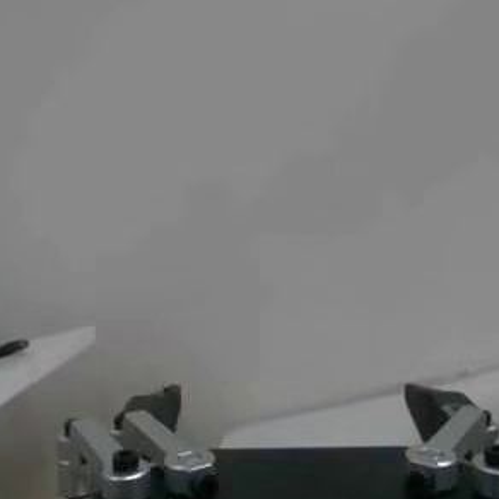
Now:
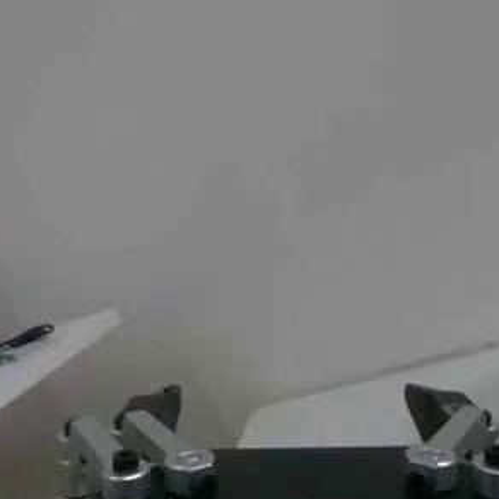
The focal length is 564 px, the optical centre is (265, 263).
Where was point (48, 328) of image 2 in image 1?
[23, 344]
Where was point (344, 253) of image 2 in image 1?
[323, 278]
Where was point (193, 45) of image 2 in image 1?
[181, 66]
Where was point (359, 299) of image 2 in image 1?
[336, 324]
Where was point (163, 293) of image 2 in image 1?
[141, 310]
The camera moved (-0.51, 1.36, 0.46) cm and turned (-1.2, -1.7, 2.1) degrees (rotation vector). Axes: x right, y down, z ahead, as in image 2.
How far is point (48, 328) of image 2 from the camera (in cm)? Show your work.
Same point in image 1: (23, 344)
Lens distortion: small
Corrected for the turn = (23, 344) rotated by (1.2, 1.7, -2.1) degrees = (46, 339)
Disparity in y = 339 − 328 = 11 px
Pixels from centre = 339 − 263 = 76 px
Depth = (focal length × move down − pixels from centre × move ahead) ÷ disparity = (564 × 1.36 − 76 × 0.46) ÷ 11 = (767.04 − 34.96) ÷ 11 = 732.08 ÷ 11 = 66.6 cm
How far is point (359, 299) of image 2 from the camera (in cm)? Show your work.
Same point in image 1: (336, 324)
Lens distortion: small
Corrected for the turn = (336, 324) rotated by (1.2, 1.7, -2.1) degrees = (355, 309)
Disparity in y = 309 − 299 = 10 px
Pixels from centre = 309 − 263 = 46 px
Depth = (focal length × move down − pixels from centre × move ahead) ÷ disparity = (564 × 1.36 − 46 × 0.46) ÷ 10 = (767.04 − 21.16) ÷ 10 = 745.88 ÷ 10 = 74.6 cm
